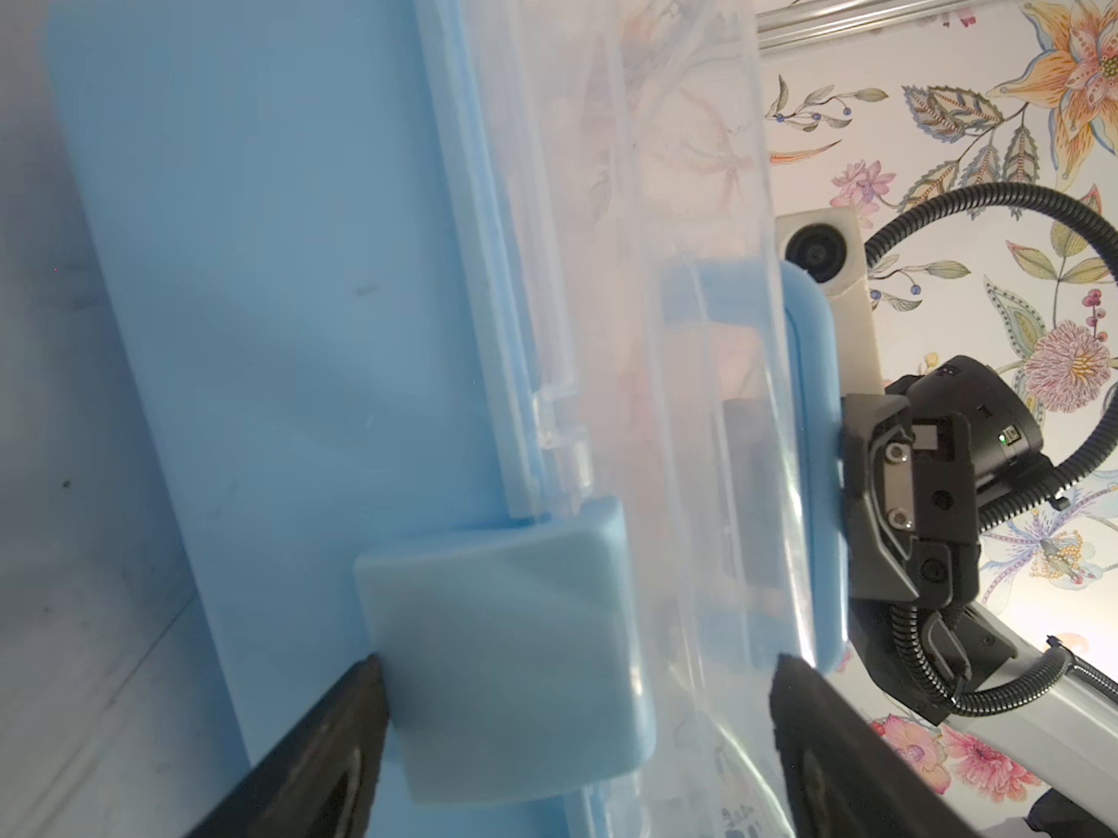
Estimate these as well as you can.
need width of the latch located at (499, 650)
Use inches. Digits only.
1.8

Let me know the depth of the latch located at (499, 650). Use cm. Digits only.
9.2

